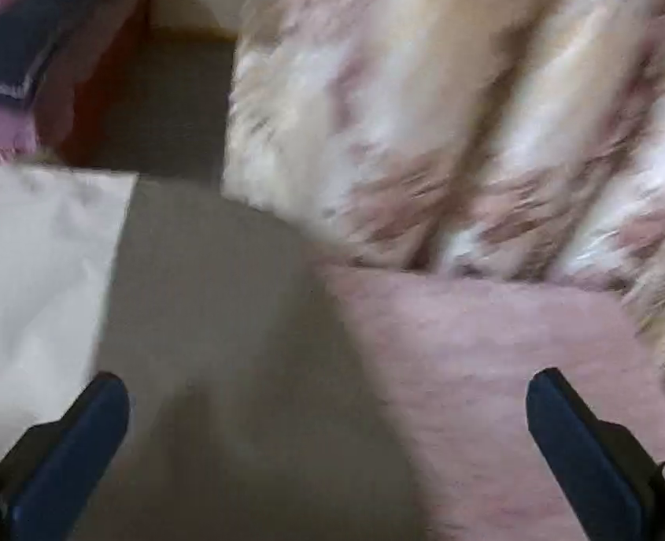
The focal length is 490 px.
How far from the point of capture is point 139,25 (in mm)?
1785

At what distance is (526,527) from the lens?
18.1cm

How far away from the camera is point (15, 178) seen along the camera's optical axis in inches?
6.93

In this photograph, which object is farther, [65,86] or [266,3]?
[65,86]

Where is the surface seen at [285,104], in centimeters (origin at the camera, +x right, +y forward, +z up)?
(-2.9, 28.1, 10.0)

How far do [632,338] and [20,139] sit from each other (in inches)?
45.63

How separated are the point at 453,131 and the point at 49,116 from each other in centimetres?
104.4

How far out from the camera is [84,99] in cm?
119.4

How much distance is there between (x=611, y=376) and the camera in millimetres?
254

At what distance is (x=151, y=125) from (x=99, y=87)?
11.59 inches

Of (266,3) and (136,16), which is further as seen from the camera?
(136,16)

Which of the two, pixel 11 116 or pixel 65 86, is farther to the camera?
pixel 65 86

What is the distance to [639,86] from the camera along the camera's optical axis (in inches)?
9.27

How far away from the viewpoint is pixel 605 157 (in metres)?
0.275

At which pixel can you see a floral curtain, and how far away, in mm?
(562, 107), 222 mm

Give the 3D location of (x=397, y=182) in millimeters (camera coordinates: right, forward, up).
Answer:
(33, 241, 44)

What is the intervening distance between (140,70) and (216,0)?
0.537 meters

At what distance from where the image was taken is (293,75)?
26.8cm
